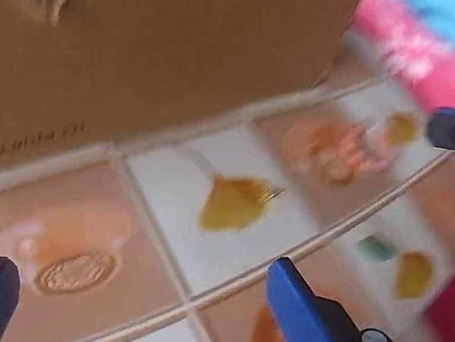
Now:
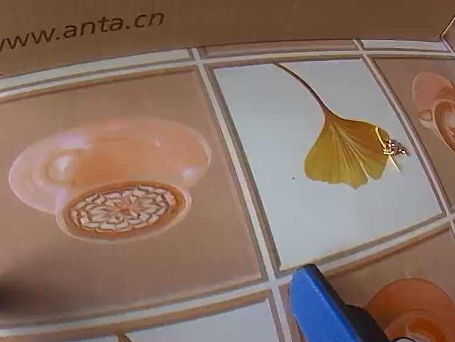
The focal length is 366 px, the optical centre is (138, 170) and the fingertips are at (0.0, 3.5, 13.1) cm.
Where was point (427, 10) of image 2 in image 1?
[298, 72]
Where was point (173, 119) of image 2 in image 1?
[100, 201]
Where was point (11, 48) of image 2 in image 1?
out of view
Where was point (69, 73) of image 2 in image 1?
[17, 174]
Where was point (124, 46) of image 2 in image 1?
[56, 149]
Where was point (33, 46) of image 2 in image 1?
out of view
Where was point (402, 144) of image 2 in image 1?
[280, 187]
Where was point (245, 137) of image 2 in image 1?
[154, 208]
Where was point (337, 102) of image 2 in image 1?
[223, 166]
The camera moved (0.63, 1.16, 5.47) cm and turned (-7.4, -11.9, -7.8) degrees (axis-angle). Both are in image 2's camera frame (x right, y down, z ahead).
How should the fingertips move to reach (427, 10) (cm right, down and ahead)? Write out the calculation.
In image 1: (298, 72)
Lens distortion: too large to triangulate
Depth ≈ 14.7 cm
Right of the camera ≈ 16.8 cm
Down from the camera ≈ -9.3 cm
From the fingertips = (right, down, depth) − fingertips = (16.8, -9.3, 14.7) − (0.0, 3.5, 13.1) = (16.8, -12.8, 1.6) cm
Is that point where the fingertips would close? no
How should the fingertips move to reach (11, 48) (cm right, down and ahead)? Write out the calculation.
In image 1: out of view, so can't triangulate
Depth ≈ 13.7 cm
Right of the camera ≈ -5.2 cm
Down from the camera ≈ -5.0 cm
From the fingertips = (right, down, depth) − fingertips = (-5.2, -5.0, 13.7) − (0.0, 3.5, 13.1) = (-5.2, -8.5, 0.6) cm
Is that point where the fingertips would close? no
